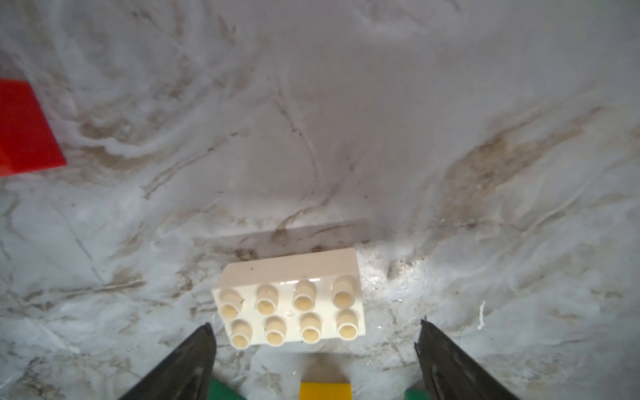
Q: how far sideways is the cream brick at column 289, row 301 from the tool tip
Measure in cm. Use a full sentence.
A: The left/right displacement of the cream brick at column 289, row 301 relative to the tool tip is 1.2 cm left.
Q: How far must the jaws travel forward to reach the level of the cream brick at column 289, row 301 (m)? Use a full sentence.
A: Ignoring sideways offset, the cream brick at column 289, row 301 is ahead of the fingertips along the tool axis by 0.006 m.
